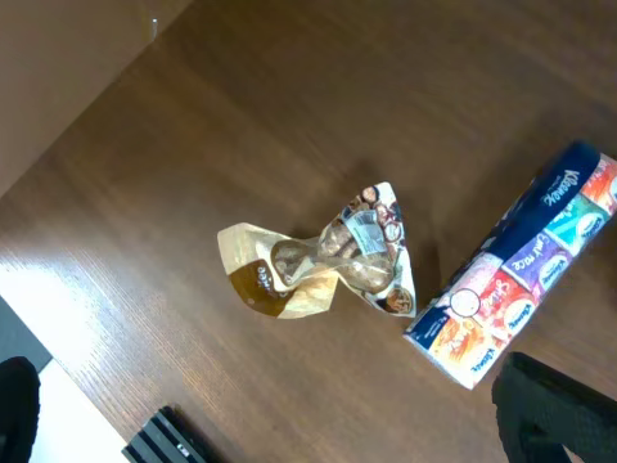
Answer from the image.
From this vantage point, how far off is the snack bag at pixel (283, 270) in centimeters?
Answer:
44.2 cm
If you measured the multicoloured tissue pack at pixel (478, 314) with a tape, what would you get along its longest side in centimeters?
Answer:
26.6 cm
